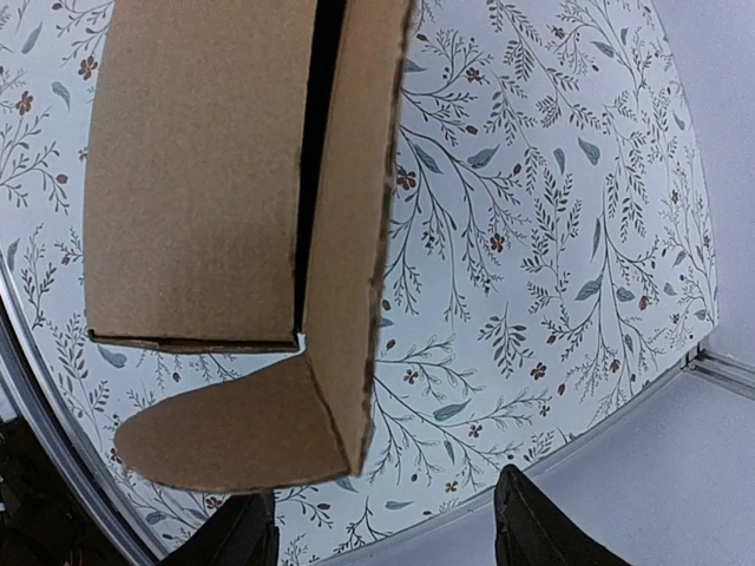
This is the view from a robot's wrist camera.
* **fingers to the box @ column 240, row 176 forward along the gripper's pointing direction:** 3.8 centimetres.
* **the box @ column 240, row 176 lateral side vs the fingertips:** Left.
